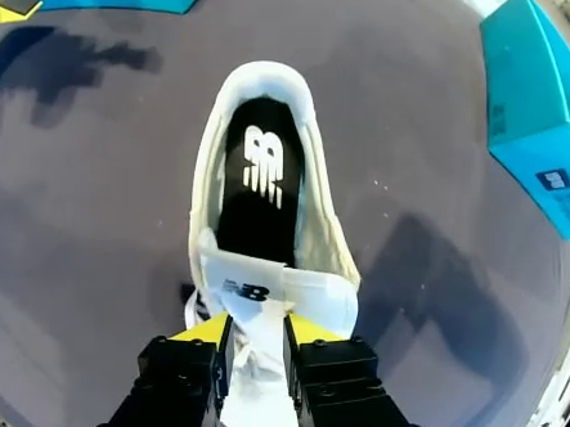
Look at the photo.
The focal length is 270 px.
<question>Which is the closer of the two, pixel (445, 248) or pixel (166, 102)? Answer in a sentence.</question>
<answer>Of pixel (445, 248) and pixel (166, 102), the one in front from the camera's view is pixel (166, 102).</answer>
<question>Pixel (445, 248) to pixel (115, 35), how far? Tell me briefly.</question>
<answer>As the crow flies, pixel (445, 248) to pixel (115, 35) is 0.440 meters.</answer>
<question>How far off is pixel (432, 34) from whoever took this picture? Tell me briefly.</question>
<answer>The camera sees pixel (432, 34) at a depth of 0.281 meters.</answer>
<question>Estimate, in the real 3D scene, the distance from pixel (166, 102) to pixel (432, 34). Answer in a sentence.</question>
<answer>A string stretched from pixel (166, 102) to pixel (432, 34) would measure 0.363 meters.</answer>
<question>What is the Euclidean distance between pixel (77, 147) and pixel (354, 49)? Tell me briefly.</question>
<answer>Between pixel (77, 147) and pixel (354, 49), the distance is 0.307 meters.</answer>
<question>What depth does the camera see pixel (354, 49) at? Tell me briefly.</question>
<answer>The camera sees pixel (354, 49) at a depth of 0.254 meters.</answer>
<question>How far from the camera would you say pixel (115, 35) is? Answer in a sentence.</question>
<answer>From the look of it, pixel (115, 35) is 0.209 meters from the camera.</answer>
<question>Checking: how far is pixel (77, 147) from my camera right now? Tell me briefly.</question>
<answer>Pixel (77, 147) sits 0.201 meters from the camera.</answer>
